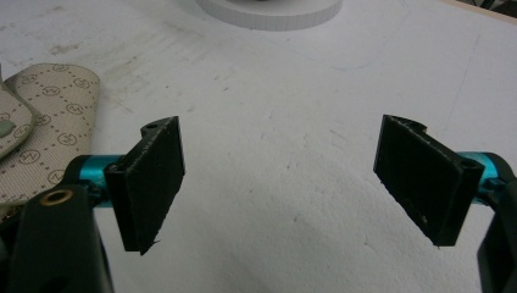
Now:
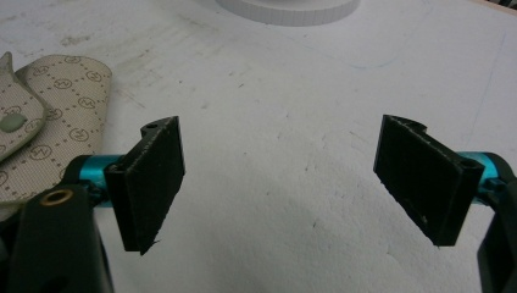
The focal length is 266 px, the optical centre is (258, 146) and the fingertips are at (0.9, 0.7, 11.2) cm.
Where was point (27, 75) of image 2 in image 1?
[16, 83]
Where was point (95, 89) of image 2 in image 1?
[83, 96]
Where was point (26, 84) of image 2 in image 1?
[15, 92]
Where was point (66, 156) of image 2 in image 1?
[54, 160]
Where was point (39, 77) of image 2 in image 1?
[28, 85]
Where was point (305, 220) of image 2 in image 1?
[286, 215]
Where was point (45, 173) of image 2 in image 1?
[34, 177]
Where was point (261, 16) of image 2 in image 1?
[245, 22]
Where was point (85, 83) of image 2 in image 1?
[73, 90]
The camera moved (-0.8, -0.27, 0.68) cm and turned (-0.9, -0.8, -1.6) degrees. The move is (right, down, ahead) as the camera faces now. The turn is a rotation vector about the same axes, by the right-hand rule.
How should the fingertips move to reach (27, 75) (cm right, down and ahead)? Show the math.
In image 1: (16, 83)
Lens distortion: small
With the camera's turn undone = (16, 83) rotated by (0.9, 0.8, 1.6) degrees = (24, 73)
Disparity in x = 24 - 27 = -3 px, too small to triangulate
Estimated depth ~ 15.4 cm
Right of the camera ~ -13.5 cm
Down from the camera ~ -4.2 cm
From the fingertips = (right, down, depth) - fingertips = (-13.5, -4.2, 15.4) - (0.9, 0.7, 11.2) = (-14.4, -4.9, 4.2) cm
Between the fingers? no
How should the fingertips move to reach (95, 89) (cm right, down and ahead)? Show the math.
In image 1: (83, 96)
Lens distortion: small
With the camera's turn undone = (83, 96) rotated by (0.9, 0.8, 1.6) degrees = (89, 87)
Disparity in x = 89 - 95 = -6 px, too small to triangulate
Estimated depth ~ 16.0 cm
Right of the camera = (x - centre x) * depth / focal length = (95 - 258) * 16.0 / 266 = -9.8 cm
Down from the camera = (y - centre y) * depth / focal length = (89 - 146) * 16.0 / 266 = -3.4 cm
From the fingertips = (right, down, depth) - fingertips = (-9.8, -3.4, 16.0) - (0.9, 0.7, 11.2) = (-10.7, -4.1, 4.8) cm
Between the fingers? no
